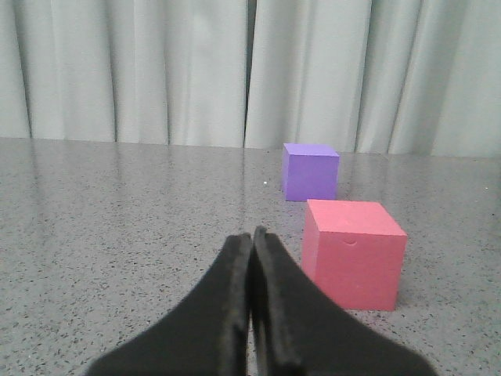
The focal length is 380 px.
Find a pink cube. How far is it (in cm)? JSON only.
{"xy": [354, 242], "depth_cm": 26.0}
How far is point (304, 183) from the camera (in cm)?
46.7
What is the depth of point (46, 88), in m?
0.700
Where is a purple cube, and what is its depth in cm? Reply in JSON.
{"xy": [310, 164], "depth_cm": 46.0}
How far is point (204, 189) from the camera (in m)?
0.506
